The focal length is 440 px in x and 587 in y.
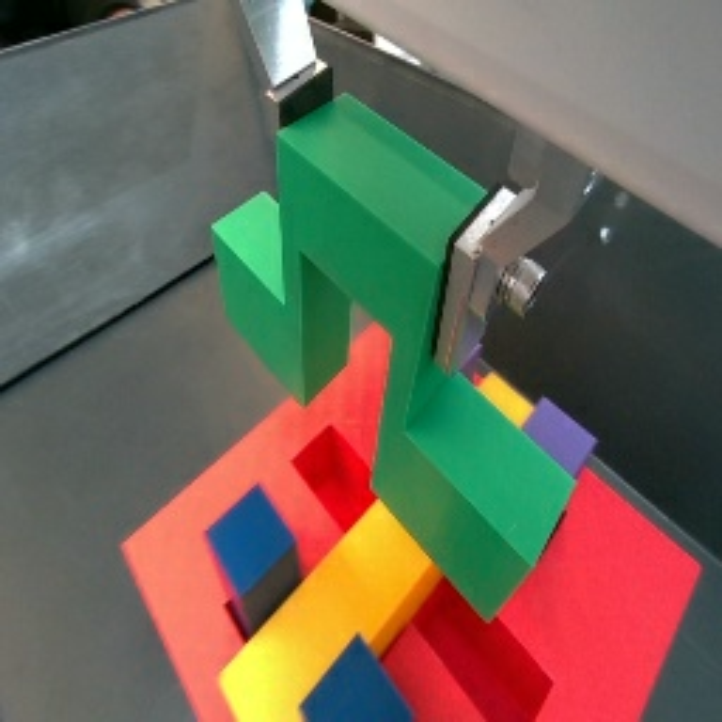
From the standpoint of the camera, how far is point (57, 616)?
0.923ft

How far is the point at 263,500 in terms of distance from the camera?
202 millimetres

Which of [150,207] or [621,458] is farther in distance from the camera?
[150,207]

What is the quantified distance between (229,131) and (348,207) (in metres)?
0.43

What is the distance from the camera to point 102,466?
341 millimetres

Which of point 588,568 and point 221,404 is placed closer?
point 588,568

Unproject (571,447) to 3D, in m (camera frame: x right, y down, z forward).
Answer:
(0.106, 0.032, 0.213)

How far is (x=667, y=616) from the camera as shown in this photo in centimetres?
22.3

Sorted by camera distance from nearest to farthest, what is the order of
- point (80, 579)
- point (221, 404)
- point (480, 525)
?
point (480, 525) → point (80, 579) → point (221, 404)

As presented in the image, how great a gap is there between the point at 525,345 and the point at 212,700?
11.43 inches

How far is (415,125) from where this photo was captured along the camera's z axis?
386mm

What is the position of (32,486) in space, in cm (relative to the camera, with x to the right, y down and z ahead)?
(-24.4, 7.2, 33.2)

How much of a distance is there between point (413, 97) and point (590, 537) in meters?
0.29

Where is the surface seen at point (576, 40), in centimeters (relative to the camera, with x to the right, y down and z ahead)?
(3.2, -3.4, 6.2)

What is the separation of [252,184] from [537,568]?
1.361ft

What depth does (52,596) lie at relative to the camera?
0.29 meters

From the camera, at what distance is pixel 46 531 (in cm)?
31.2

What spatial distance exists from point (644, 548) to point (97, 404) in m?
0.41

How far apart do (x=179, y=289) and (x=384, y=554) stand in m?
0.33

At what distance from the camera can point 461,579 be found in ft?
0.54

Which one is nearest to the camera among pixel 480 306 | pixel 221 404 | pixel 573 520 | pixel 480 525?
pixel 480 306

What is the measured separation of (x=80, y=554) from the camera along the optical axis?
0.30 meters

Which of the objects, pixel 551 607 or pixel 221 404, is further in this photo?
pixel 221 404
